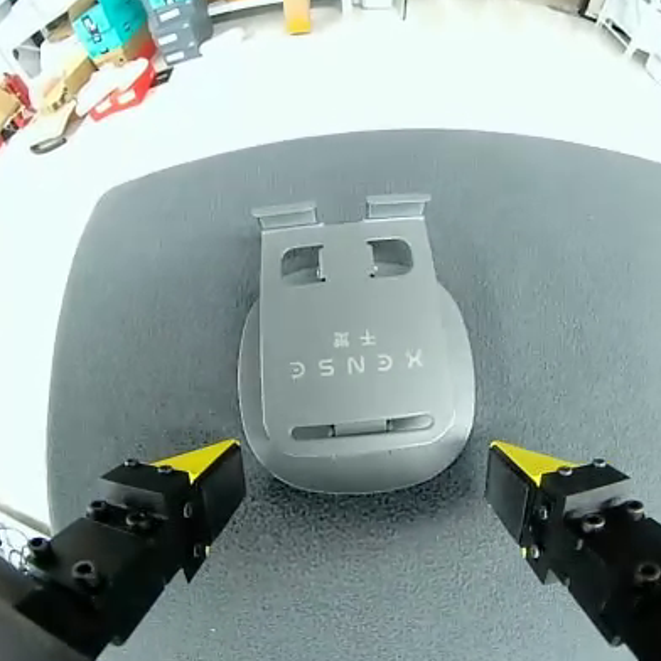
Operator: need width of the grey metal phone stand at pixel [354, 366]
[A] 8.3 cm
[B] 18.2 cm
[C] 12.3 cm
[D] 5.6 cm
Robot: [A] 8.3 cm
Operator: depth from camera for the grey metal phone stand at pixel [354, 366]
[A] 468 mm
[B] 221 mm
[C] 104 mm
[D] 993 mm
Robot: [C] 104 mm
